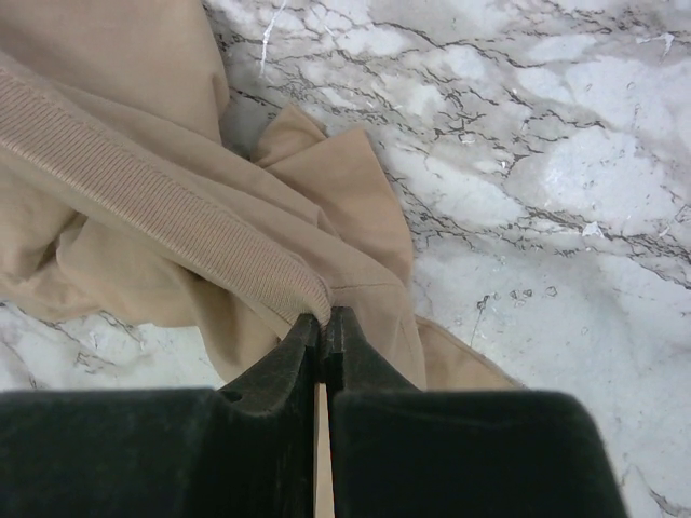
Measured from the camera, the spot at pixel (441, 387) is 24cm away.
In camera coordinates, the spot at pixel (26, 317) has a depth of 28cm.
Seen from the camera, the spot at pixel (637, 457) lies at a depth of 24cm.
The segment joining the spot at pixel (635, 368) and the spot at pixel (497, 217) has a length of 11cm.
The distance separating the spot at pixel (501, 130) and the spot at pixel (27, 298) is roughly 29cm.
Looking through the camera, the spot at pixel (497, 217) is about 22cm away.
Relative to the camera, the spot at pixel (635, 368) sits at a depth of 23cm.
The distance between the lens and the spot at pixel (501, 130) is 21cm.
